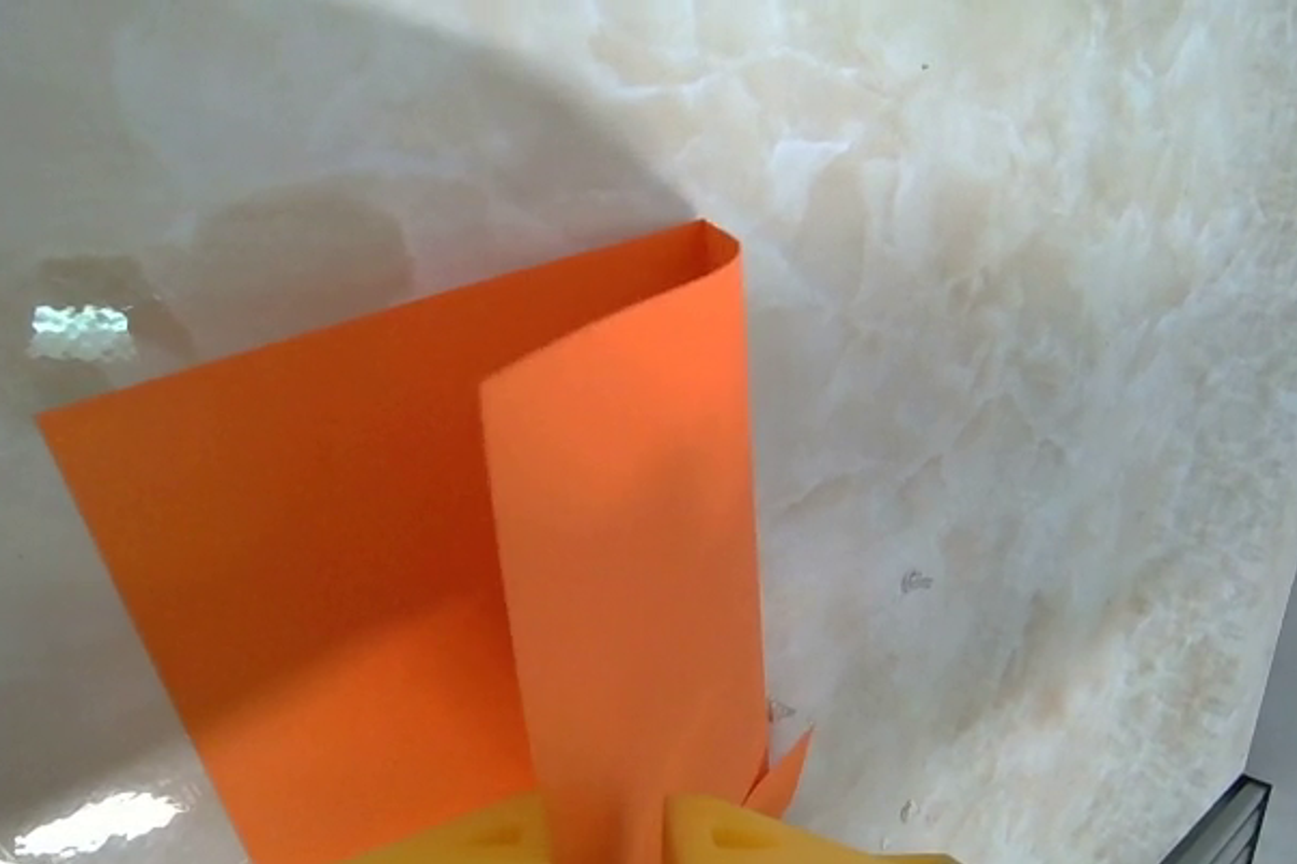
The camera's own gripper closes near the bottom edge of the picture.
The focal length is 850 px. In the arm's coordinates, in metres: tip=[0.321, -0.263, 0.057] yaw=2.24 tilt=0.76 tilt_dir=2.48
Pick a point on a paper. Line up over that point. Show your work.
Paper: at (427, 546)
Going straight down, the gripper lands at: (430, 700)
Error right in the picture ~ 0.002 m
Error up in the picture ~ 0.023 m
Picture right, in the arm's axes = (cos(yaw), sin(yaw)) = (cos(2.24), sin(2.24)) = (-0.620, 0.784)
Picture up, in the arm's axes = (-sin(yaw), cos(yaw)) = (-0.784, -0.620)
Move = error right * picture right + error up * picture up = 0.002 * (-0.620, 0.784) + 0.023 * (-0.784, -0.620) = (-0.019, -0.013) m
New position = tip + move = (0.321, -0.263) + (-0.019, -0.013) = (0.302, -0.276) m
Length of the move = sqrt((-0.019)**2 + (-0.013)**2) = 0.023 m
Lined up before moving (within 0.02 m)? 0.023 >= 0.02, so no
